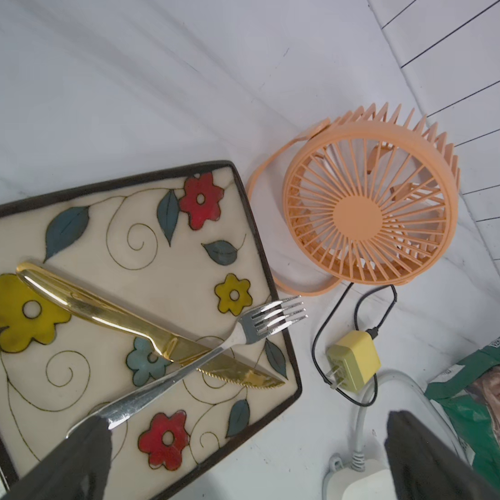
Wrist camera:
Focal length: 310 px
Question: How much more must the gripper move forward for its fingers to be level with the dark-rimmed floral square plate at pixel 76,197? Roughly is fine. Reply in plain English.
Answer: Close to 6 inches.

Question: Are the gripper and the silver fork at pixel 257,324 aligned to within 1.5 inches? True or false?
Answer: false

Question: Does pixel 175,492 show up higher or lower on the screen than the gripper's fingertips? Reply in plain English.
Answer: Pixel 175,492 is lower in the picture.

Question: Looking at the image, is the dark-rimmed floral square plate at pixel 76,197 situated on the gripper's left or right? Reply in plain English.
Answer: left

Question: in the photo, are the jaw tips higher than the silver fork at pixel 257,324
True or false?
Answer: False.

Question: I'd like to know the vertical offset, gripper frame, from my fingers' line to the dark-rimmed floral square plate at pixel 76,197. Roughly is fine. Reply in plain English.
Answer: 1 inch up.

